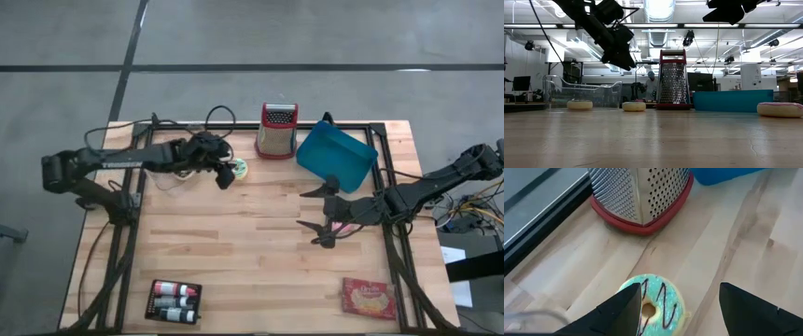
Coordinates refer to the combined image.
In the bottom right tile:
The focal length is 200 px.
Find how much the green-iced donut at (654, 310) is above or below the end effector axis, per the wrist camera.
Relative to where the jaws point in the wrist view, the green-iced donut at (654, 310) is 7.7 centimetres down.

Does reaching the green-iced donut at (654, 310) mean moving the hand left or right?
Relative to my fingers, the green-iced donut at (654, 310) is on my left.

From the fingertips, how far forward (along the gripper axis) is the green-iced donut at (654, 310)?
Looking down the gripper's axis, the fingertips are behind the green-iced donut at (654, 310) by 9.0 centimetres.

